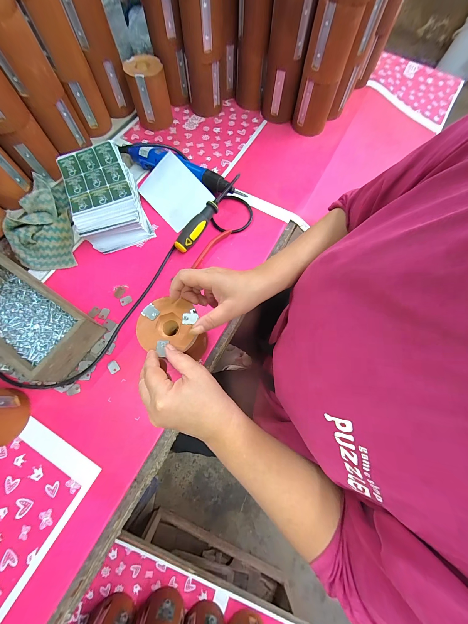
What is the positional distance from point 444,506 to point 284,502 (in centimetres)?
13.6

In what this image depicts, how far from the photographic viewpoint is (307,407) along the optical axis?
0.706 ft

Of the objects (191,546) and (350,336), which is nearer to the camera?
(350,336)

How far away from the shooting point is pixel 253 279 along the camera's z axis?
0.279 meters

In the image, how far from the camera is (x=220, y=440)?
22.3 cm

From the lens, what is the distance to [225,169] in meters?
0.515

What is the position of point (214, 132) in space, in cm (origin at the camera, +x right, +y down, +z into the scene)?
(-4.8, -43.4, 55.3)

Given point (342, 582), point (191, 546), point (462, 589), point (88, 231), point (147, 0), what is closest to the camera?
point (462, 589)

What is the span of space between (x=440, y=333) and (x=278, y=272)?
0.587ft

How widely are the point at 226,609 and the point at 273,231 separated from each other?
0.757 metres

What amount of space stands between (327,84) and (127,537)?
41.00 inches

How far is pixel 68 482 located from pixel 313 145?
79.2 centimetres

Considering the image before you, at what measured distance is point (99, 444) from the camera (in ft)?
1.079

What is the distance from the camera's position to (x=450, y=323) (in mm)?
137

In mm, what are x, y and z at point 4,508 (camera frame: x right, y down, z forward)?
(-303, 260, 301)

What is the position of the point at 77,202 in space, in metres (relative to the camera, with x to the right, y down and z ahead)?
(-0.269, -0.188, 0.392)

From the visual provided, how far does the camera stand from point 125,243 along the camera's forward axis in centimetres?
43.3

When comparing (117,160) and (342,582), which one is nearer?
(342,582)

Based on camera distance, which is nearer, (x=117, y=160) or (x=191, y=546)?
(x=117, y=160)

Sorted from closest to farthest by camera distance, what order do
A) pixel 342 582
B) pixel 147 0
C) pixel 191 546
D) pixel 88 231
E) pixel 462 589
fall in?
1. pixel 462 589
2. pixel 342 582
3. pixel 88 231
4. pixel 147 0
5. pixel 191 546

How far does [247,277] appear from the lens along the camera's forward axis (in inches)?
11.01

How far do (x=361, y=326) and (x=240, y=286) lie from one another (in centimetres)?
13.4

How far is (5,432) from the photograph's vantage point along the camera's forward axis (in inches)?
12.19
